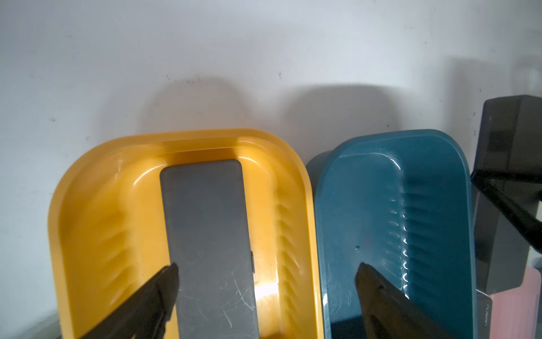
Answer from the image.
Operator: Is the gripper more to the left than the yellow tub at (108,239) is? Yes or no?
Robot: no
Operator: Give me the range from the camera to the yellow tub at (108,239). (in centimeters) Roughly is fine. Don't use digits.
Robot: fifteen centimetres
